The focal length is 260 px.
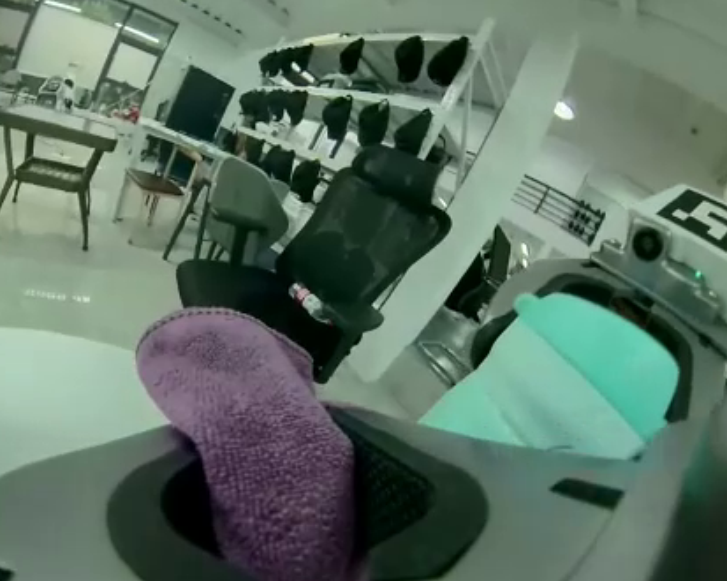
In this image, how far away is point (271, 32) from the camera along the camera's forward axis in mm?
2875

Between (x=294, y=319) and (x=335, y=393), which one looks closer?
(x=294, y=319)

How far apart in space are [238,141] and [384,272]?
6.843 ft

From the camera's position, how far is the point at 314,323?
96.0 centimetres

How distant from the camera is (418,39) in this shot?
3.503ft

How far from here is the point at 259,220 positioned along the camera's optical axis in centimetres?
94.5

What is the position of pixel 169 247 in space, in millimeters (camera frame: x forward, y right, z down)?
(1359, -1194, -268)

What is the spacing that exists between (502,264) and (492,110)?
100.6 centimetres

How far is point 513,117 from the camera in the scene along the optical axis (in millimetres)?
1325

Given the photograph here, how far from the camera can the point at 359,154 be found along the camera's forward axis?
1.017 m

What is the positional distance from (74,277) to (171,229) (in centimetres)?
106.9

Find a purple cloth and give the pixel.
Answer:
(271, 472)

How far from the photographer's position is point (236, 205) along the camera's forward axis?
38.82 inches

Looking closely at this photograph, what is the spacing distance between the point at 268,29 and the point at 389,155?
4115 millimetres

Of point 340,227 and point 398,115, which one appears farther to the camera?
point 398,115

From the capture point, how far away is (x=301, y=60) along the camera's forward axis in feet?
5.183

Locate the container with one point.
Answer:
(569, 375)

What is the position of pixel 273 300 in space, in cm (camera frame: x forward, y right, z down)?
(90.3, -31.4, 3.7)

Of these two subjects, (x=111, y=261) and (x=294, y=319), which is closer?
(x=294, y=319)
